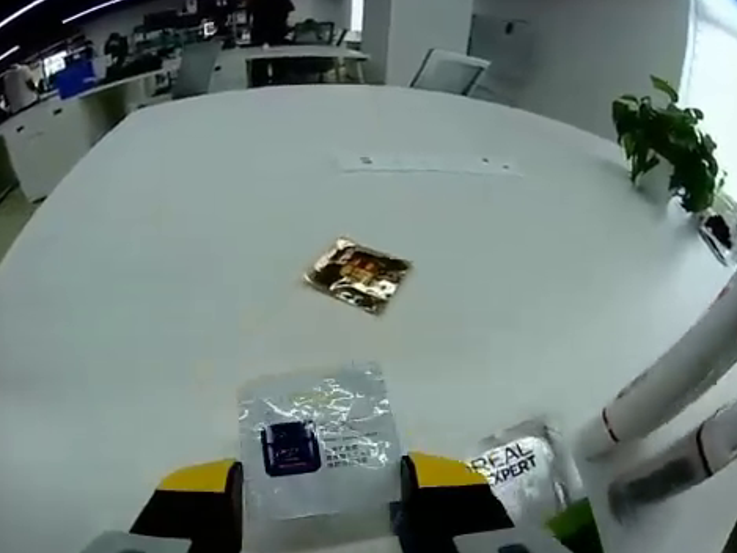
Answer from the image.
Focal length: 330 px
Would someone be mistaken to describe the dark blue label at [291, 450] as bigger than the crinkled gold foil sachet at [355, 274]?
A: yes
B: no

A: yes

If depth is the z coordinate along the optical axis, pointing away from the lens, is the depth of the dark blue label at [291, 450] higher than that of the crinkled gold foil sachet at [355, 274]?
A: no
B: yes

A: no

When packing a bag, which of the dark blue label at [291, 450] or the crinkled gold foil sachet at [355, 274] is the less bulky item to fit in?
A: the dark blue label
B: the crinkled gold foil sachet

A: the dark blue label

